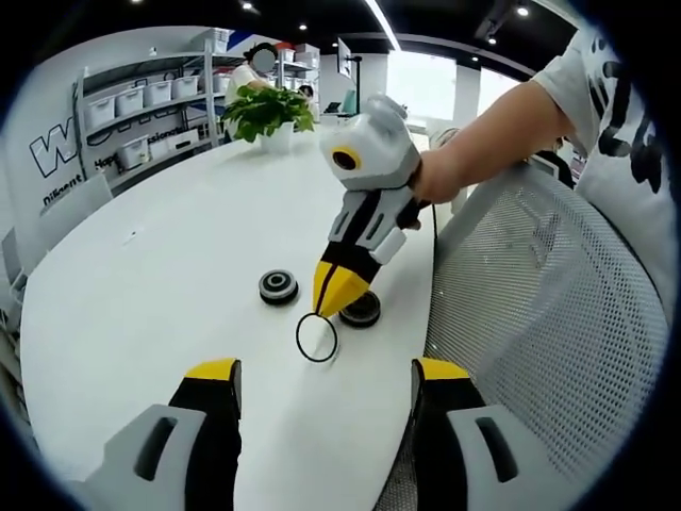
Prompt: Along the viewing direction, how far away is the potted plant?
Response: 65.2 cm

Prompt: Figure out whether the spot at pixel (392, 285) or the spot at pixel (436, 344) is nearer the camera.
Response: the spot at pixel (436, 344)

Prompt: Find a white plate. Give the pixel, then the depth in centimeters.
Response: I can't answer that: there isn't a white plate in the photo.

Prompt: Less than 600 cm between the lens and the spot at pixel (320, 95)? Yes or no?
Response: yes

